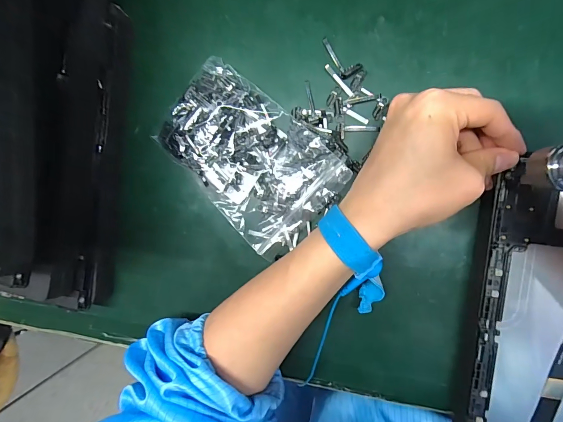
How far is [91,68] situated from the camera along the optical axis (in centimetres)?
25.7

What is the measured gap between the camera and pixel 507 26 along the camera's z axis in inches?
9.51

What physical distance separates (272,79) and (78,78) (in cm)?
14.3

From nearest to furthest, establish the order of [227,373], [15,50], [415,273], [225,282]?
[15,50] → [227,373] → [415,273] → [225,282]

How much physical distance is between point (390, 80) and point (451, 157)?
9.7cm

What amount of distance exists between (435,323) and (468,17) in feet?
0.779

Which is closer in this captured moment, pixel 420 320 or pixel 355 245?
pixel 355 245

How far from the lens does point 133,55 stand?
0.280 meters

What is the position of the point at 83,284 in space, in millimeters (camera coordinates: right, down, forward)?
(-167, 62, 288)

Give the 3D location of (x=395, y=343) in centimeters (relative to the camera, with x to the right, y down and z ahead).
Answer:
(9.4, 10.9, 27.1)

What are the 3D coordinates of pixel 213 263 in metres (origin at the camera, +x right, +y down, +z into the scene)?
(-0.059, 0.047, 0.295)

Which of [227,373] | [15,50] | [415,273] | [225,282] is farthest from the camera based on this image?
[225,282]

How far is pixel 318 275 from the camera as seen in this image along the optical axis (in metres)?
0.212

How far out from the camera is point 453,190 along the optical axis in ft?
0.620

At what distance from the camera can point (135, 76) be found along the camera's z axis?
0.283 meters

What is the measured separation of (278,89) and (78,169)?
168mm

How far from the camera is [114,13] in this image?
271 mm

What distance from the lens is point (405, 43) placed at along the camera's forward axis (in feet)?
0.833

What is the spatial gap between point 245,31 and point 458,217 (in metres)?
0.228

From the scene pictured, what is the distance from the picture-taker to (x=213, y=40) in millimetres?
279

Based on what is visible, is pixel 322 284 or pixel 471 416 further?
pixel 471 416

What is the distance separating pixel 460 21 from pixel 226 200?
0.742 feet

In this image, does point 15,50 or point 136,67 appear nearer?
point 15,50
